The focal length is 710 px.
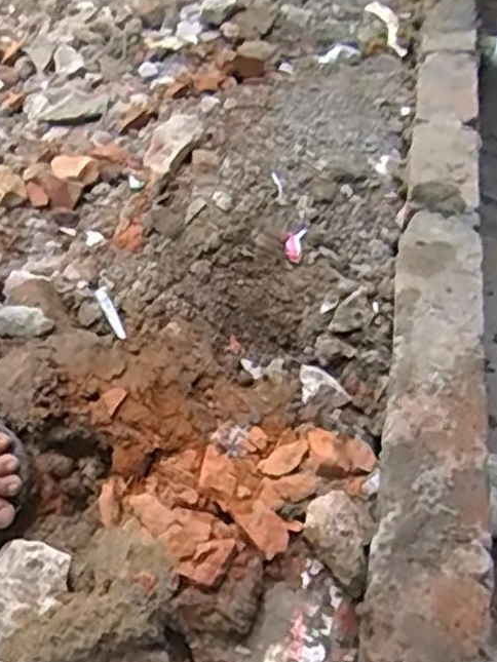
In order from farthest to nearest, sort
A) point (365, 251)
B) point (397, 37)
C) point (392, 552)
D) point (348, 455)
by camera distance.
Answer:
1. point (397, 37)
2. point (365, 251)
3. point (348, 455)
4. point (392, 552)

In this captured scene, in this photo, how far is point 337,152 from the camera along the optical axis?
1.067 meters

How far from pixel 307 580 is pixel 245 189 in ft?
1.730

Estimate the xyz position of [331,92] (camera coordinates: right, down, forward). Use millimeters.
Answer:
(136, -396, 1171)

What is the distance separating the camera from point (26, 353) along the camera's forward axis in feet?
2.611

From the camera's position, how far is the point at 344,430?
84.4cm

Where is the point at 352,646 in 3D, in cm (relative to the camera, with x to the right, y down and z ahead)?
(9.6, 29.2, 68.6)

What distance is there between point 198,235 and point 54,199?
0.235 meters

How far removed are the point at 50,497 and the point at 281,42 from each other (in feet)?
3.029

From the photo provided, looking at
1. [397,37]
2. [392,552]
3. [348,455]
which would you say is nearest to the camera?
[392,552]

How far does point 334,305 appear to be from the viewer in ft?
3.040

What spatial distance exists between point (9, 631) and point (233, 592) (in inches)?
8.07

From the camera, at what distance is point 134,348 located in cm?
85.1

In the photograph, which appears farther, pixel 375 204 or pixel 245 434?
pixel 375 204

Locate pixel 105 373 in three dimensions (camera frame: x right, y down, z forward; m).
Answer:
(-0.159, 0.046, 0.786)

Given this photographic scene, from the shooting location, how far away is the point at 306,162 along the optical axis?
104.1 centimetres

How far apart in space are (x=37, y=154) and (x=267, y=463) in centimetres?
61.1

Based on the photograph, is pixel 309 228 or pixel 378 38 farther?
pixel 378 38

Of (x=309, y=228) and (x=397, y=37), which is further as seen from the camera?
(x=397, y=37)

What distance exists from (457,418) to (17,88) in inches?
36.39

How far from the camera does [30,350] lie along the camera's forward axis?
79.9cm

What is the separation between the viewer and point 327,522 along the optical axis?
723 millimetres

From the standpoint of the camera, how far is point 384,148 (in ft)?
3.551
